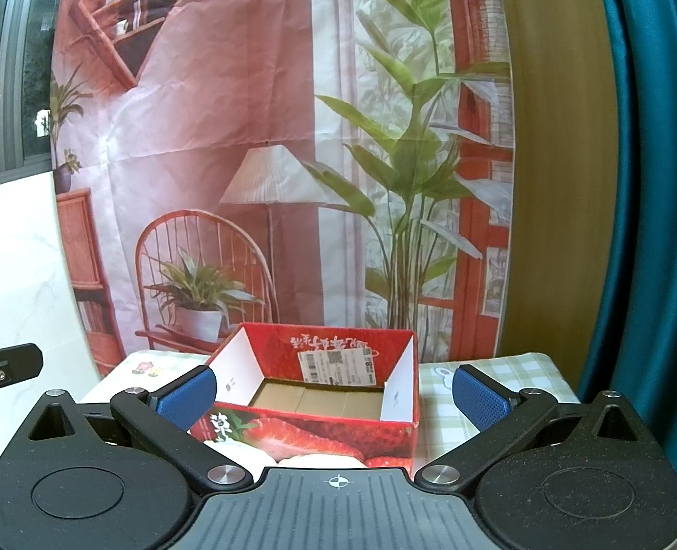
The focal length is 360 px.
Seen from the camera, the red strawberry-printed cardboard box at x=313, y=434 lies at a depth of 17.4 in.
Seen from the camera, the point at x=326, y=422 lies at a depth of 17.0 in.
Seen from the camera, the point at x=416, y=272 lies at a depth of 32.0 in.
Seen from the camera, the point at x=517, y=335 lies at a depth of 33.2 in.
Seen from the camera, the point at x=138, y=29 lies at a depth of 28.8 in.
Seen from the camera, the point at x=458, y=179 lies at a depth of 28.6 in.
